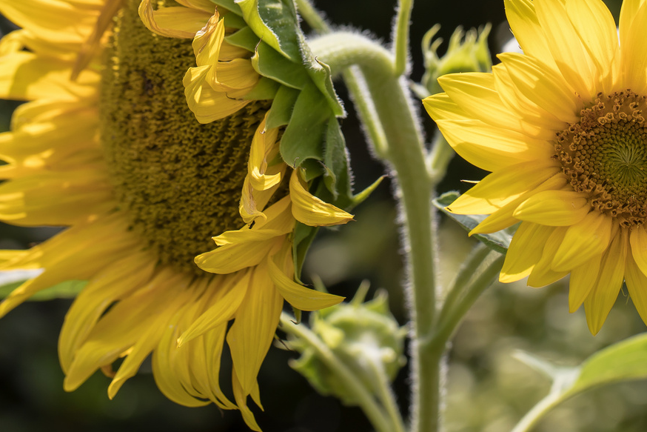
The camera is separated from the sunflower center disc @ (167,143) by 31.4 cm.
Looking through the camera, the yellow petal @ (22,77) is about 34.8 cm away.
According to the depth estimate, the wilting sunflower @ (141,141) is 32.0 cm from the camera.
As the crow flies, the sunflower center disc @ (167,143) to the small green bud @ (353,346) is 8.4 cm.
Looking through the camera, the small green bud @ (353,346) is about 35.1 cm away.
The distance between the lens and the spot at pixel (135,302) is 32.4 cm.
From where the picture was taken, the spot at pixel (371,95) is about 31.2 cm away.
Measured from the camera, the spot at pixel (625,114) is 27.8 cm away.
